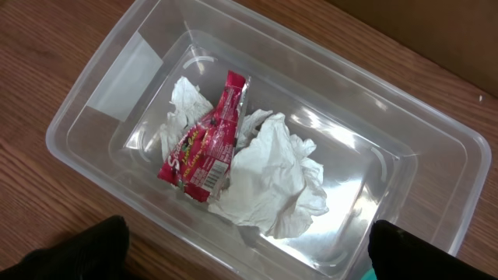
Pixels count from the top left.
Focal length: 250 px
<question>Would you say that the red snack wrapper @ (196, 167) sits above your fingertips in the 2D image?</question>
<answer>yes</answer>
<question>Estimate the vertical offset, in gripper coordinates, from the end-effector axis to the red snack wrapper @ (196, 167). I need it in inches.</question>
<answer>down by 2.7</answer>
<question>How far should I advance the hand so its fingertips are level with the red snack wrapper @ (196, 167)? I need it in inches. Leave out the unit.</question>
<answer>6.0</answer>
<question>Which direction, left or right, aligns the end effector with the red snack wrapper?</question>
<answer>left</answer>
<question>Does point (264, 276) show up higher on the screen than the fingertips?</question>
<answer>no</answer>
